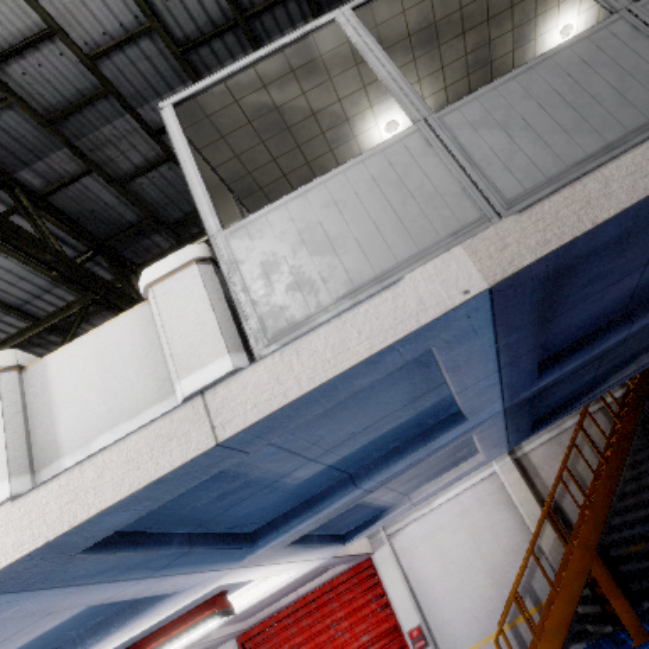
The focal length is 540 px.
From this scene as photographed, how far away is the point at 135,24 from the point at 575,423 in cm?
1315

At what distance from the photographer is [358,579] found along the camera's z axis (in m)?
14.6

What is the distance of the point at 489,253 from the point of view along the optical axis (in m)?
3.63

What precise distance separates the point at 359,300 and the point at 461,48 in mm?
3977

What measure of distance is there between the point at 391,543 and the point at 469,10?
12725mm

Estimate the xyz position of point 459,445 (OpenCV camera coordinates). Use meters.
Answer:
(2.20, 1.89, 8.78)

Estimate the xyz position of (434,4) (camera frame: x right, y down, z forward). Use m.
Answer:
(1.17, -3.44, 5.28)

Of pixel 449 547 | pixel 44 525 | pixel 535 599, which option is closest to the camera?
pixel 44 525

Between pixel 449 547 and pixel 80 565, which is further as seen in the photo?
pixel 449 547

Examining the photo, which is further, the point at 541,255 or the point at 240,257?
the point at 240,257

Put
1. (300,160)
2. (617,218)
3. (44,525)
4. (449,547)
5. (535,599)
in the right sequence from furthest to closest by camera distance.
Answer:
1. (449,547)
2. (535,599)
3. (300,160)
4. (44,525)
5. (617,218)

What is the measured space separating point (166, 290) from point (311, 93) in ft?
9.36

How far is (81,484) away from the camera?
13.2 feet

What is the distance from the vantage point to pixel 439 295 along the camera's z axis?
3.65 m

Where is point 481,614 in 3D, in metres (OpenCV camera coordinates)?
(3.77, 6.68, 13.35)

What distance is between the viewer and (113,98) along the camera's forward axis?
722 cm

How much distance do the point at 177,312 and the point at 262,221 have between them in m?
0.95

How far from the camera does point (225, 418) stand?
3.86m

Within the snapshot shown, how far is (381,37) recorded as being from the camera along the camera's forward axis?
542cm

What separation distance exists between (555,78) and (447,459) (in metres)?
6.79

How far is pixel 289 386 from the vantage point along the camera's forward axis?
3787 mm

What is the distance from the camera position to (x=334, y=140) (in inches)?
254
